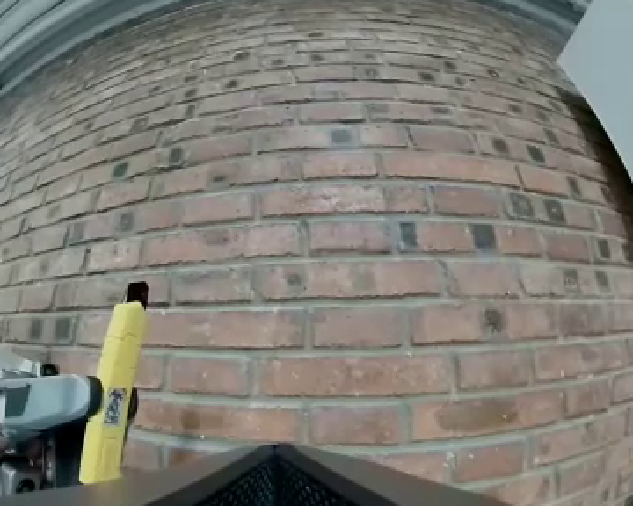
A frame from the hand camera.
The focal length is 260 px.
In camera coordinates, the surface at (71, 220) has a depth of 388 mm.
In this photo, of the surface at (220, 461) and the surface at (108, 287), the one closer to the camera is the surface at (220, 461).
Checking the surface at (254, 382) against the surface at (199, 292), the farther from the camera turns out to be the surface at (199, 292).
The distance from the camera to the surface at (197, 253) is 349 mm.
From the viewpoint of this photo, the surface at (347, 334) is 305 mm away.
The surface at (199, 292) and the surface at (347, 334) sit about 198 mm from each other.
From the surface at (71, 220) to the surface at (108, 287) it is 194 mm.
